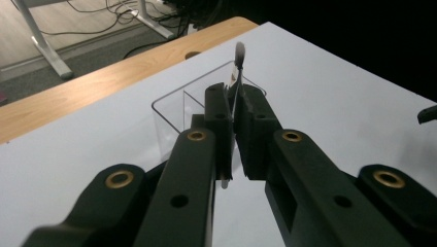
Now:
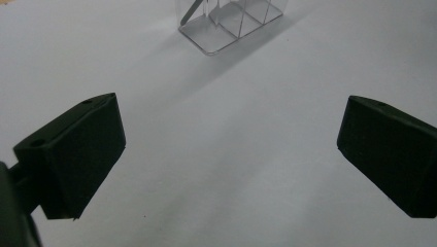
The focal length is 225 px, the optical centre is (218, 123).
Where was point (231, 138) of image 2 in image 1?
out of view
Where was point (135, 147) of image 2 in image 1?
out of view
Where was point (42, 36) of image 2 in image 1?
[39, 176]
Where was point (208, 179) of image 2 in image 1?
out of view
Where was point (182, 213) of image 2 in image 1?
out of view
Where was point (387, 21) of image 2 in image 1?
[334, 135]
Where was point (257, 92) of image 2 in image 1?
[229, 224]
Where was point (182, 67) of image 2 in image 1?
hidden
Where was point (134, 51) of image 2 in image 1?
hidden
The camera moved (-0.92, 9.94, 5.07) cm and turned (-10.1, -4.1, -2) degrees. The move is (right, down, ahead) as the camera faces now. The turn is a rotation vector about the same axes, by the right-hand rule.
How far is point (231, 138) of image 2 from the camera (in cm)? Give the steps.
Same point in image 1: out of view, so can't triangulate
Depth by eye: about 18.9 cm
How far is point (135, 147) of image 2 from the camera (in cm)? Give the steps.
Same point in image 1: out of view, so can't triangulate
Depth by eye: about 17.8 cm
